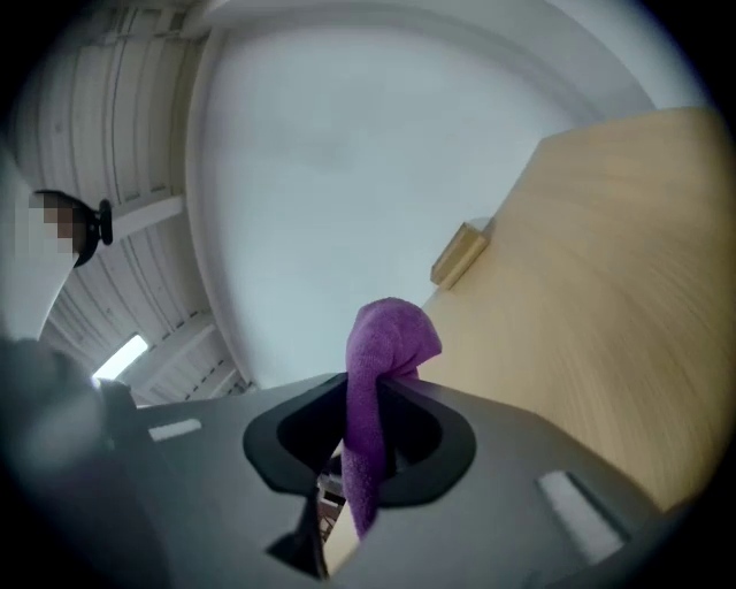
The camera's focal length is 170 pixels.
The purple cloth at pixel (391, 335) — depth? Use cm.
About 10.0 cm.
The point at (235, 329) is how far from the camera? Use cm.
185.9 cm, roughly.
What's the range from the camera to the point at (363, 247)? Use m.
It's 0.751 m away.
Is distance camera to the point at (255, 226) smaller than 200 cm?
yes
